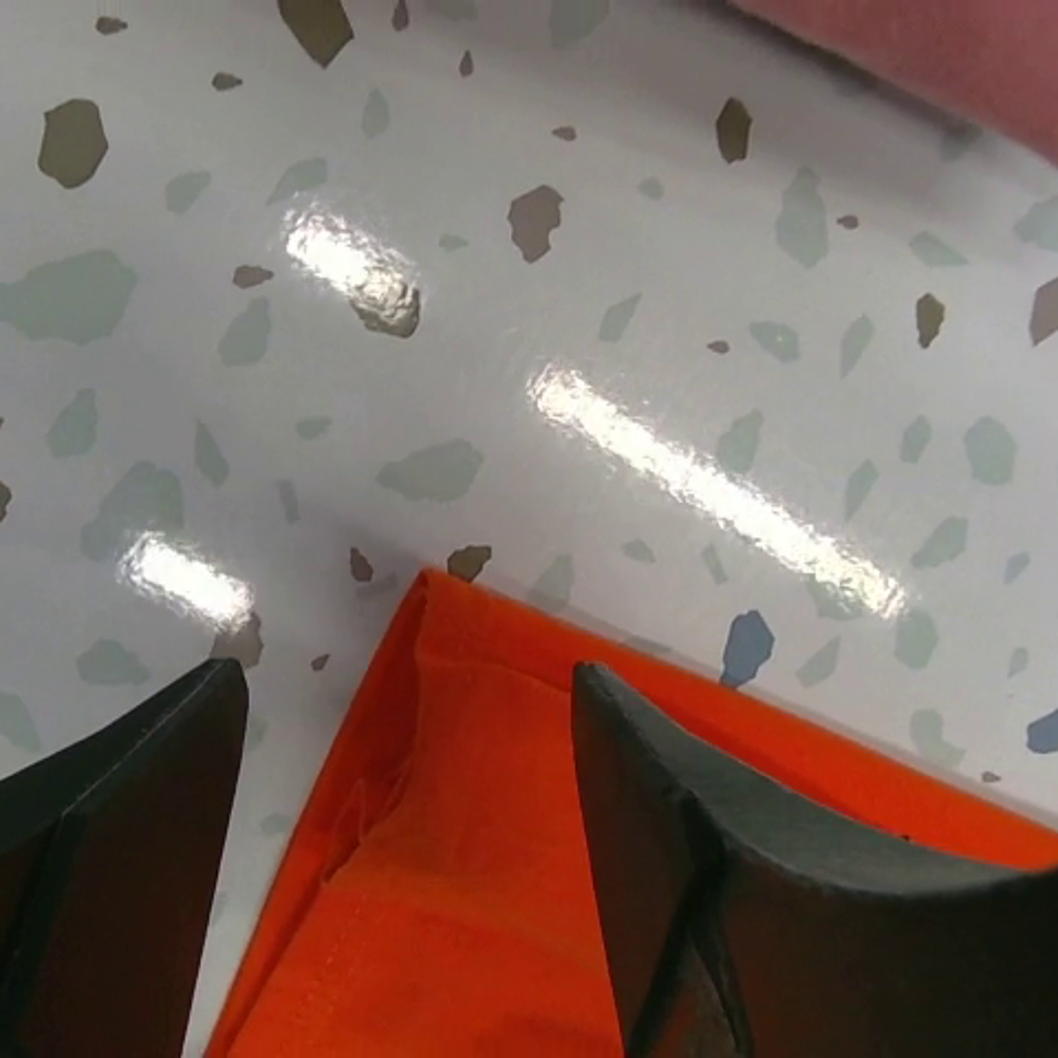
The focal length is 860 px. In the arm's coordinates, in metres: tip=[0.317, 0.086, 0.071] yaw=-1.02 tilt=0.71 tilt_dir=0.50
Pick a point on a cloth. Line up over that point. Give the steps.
Cloth: at (430, 924)
Spot straight below the gripper: (405, 605)
Gap right in the picture ≈ 0.006 m
Gap up in the picture ≈ -0.081 m
Picture right, in the arm's axes = (cos(yaw), sin(yaw)) = (cos(-1.02), sin(-1.02)) = (0.523, -0.852)
Picture up, in the arm's axes = (-sin(yaw), cos(yaw)) = (0.852, 0.523)
Move = gap right · picture right + gap up · picture up = 0.006 · (0.523, -0.852) + (-0.081) · (0.852, 0.523) = (-0.066, -0.047) m
Target = tip + move = (0.317, 0.086) + (-0.066, -0.047) = (0.251, 0.039) m
Distance to move = √((-0.066)² + (-0.047)²) = 0.081 m
Lined up to begin with (within 0.02 m)? 0.081 ≥ 0.02, so no
